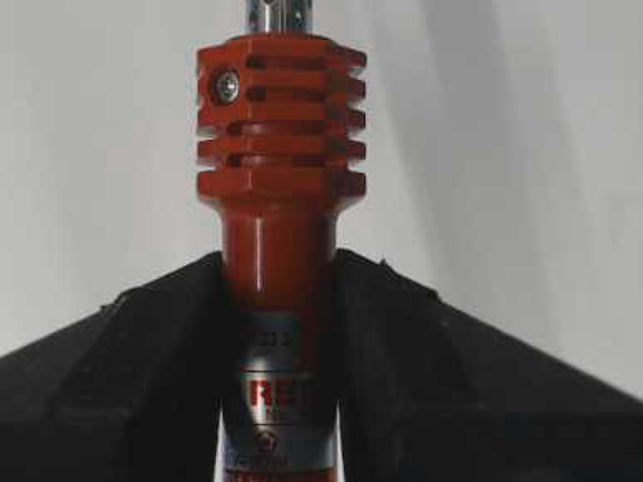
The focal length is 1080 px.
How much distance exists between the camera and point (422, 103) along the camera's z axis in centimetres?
20.9

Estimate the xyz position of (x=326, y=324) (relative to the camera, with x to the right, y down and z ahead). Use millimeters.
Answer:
(1, 12, 148)

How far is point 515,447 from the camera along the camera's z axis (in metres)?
0.082

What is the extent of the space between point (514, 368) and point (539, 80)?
0.396ft

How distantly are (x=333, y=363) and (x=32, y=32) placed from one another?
0.098 metres

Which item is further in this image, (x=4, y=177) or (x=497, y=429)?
(x=4, y=177)

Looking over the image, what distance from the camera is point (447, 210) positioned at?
0.213 metres

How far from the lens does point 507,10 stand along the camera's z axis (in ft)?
0.674

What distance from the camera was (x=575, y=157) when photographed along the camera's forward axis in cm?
21.1

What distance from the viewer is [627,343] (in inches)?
8.64

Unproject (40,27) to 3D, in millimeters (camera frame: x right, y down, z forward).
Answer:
(-53, -41, 204)

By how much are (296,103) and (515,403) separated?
0.067 m

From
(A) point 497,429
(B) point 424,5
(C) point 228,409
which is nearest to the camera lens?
(A) point 497,429

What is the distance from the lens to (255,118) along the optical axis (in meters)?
0.144

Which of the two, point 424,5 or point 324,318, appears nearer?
point 324,318

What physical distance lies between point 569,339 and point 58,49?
0.380 feet

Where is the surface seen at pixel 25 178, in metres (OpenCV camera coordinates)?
(-0.058, -0.012, 0.210)

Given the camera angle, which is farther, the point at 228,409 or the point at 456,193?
the point at 456,193

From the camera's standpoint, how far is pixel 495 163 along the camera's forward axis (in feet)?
0.693

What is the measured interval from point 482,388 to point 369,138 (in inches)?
4.80

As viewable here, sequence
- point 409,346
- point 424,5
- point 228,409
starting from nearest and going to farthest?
point 409,346, point 228,409, point 424,5

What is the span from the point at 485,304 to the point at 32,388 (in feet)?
0.454

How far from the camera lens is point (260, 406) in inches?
5.70
